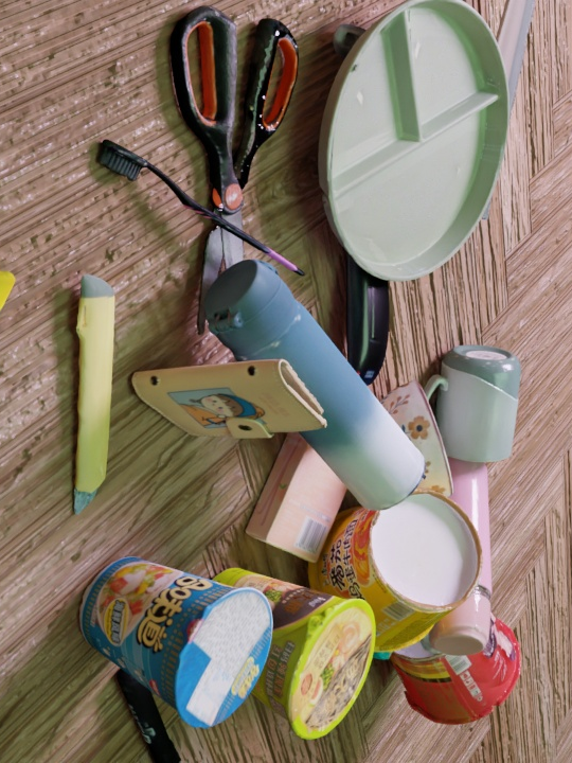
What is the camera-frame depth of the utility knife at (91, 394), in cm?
63.4
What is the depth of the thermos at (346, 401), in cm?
72.1
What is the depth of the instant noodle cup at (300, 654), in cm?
77.5
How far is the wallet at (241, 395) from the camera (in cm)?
67.5
